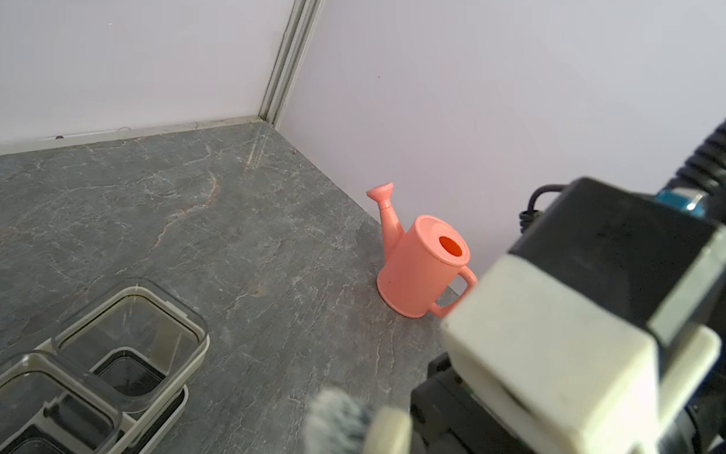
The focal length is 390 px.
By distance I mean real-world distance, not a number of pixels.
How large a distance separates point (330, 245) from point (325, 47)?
0.374m

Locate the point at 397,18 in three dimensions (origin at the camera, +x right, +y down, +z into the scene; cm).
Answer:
(6.1, -33.6, 68.3)

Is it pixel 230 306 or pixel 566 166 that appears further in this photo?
pixel 566 166

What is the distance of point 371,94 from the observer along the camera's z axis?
0.740 metres

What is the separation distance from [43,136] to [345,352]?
0.476m

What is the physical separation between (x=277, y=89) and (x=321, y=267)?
411 millimetres

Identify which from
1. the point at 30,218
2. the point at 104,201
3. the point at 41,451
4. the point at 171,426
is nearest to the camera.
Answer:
the point at 41,451

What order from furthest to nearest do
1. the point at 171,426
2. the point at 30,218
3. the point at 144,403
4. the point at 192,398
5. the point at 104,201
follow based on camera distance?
the point at 104,201 → the point at 30,218 → the point at 192,398 → the point at 171,426 → the point at 144,403

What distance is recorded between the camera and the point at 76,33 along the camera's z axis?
48.2 centimetres

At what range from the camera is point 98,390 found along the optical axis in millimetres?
248

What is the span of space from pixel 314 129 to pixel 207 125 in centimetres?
20.7

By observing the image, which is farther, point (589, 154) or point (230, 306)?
point (589, 154)

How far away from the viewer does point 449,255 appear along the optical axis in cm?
53.4

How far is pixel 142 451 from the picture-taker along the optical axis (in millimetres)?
306

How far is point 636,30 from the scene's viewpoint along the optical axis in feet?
1.768

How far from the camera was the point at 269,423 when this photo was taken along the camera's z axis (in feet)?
1.252

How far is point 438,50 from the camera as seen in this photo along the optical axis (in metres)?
0.666

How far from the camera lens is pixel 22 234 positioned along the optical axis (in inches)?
15.87

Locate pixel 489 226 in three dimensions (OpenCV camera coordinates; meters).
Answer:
(0.230, -0.001, 0.699)

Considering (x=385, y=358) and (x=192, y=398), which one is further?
(x=385, y=358)

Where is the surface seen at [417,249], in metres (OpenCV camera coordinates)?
(0.076, 0.029, 0.536)

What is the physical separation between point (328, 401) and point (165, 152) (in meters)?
0.612

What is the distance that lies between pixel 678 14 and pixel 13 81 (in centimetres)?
83.1
